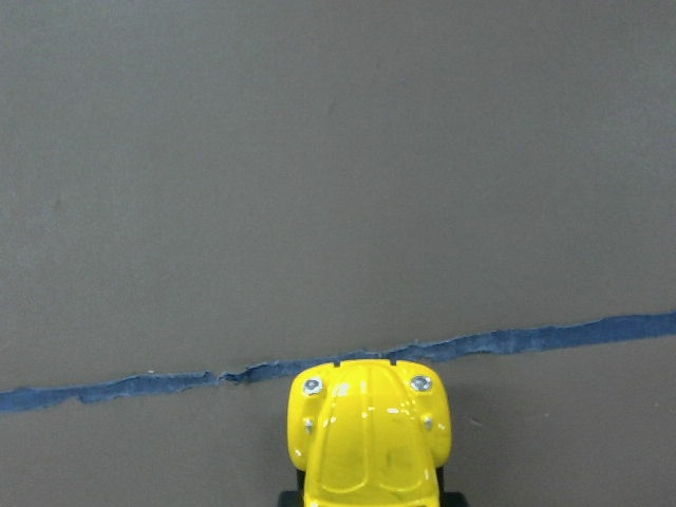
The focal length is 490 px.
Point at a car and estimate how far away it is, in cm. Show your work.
Location: (370, 438)
Opposite edges: (287, 433), (451, 433)
Size in the image = 451 - 287 = 164 px
Real size ~ 4.7 cm
Distance from the camera = focal length * real size / size in the image = 490 * 4.7 / 164 = 14.0 cm
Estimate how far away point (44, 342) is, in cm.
20.4
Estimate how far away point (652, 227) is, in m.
0.197
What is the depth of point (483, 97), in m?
0.209
